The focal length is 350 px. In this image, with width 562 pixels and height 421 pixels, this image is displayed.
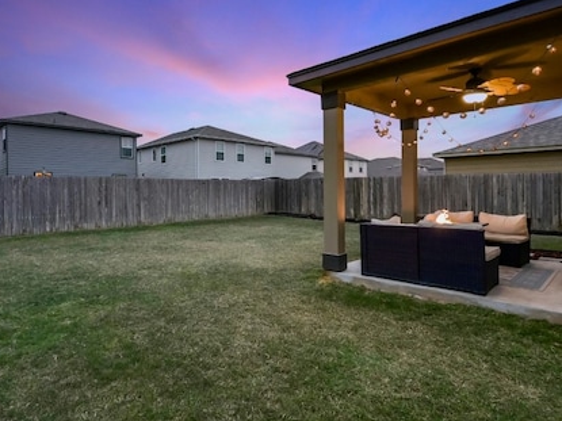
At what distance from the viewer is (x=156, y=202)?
12045 mm

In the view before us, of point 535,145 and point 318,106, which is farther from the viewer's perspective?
point 535,145

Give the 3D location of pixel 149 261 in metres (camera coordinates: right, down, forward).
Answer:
(-2.33, 0.89, 5.94)

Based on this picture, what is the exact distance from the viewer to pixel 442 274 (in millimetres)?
4378

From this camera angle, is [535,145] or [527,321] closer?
[527,321]

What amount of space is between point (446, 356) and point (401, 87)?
4.10 metres

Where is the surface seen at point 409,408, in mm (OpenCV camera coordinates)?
(703, 1119, 2224)

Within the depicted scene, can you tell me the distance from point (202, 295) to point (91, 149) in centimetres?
1528

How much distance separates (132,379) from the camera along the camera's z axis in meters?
2.32

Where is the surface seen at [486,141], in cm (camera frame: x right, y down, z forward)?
(750, -265, 1442)

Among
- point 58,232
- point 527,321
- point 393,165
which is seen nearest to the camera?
point 527,321

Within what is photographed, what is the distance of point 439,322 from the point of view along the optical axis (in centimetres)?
363

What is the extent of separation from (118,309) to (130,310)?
0.50ft

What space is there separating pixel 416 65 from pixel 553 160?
10097 mm

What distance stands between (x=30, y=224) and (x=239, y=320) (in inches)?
344

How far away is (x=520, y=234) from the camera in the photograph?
5725mm

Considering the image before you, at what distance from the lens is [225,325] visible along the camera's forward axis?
10.9 feet

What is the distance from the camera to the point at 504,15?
3.53 metres

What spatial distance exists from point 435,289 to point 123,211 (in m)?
9.76

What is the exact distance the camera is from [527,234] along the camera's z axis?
578 cm

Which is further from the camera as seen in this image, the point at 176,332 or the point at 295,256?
the point at 295,256

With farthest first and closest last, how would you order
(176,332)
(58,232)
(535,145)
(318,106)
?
(535,145) > (58,232) > (318,106) > (176,332)

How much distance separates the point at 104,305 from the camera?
3712mm
